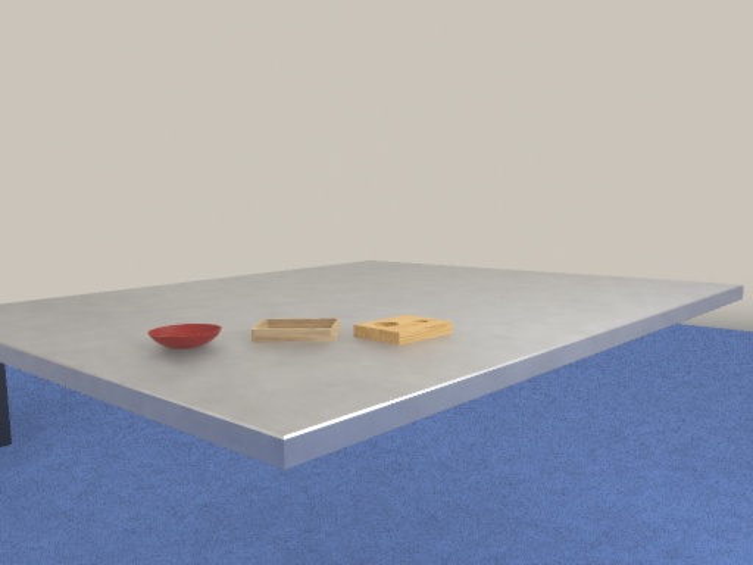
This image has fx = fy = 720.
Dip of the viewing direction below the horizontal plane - 7°
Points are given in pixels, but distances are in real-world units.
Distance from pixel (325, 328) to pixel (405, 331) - 4 inches
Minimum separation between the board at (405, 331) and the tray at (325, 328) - 1 inch
